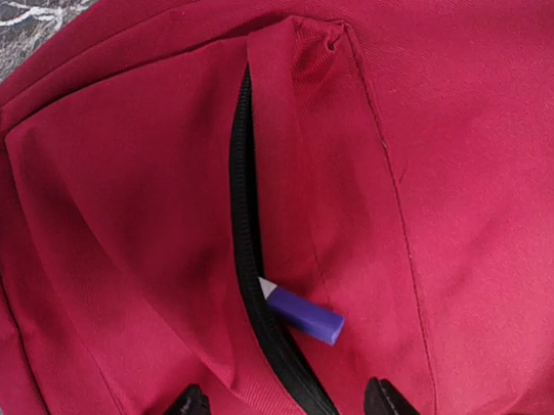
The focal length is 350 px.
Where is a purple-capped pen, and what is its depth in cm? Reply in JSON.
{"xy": [307, 317], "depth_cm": 12.9}
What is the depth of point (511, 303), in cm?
15.0
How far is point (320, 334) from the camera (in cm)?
12.8
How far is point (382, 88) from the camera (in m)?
0.146
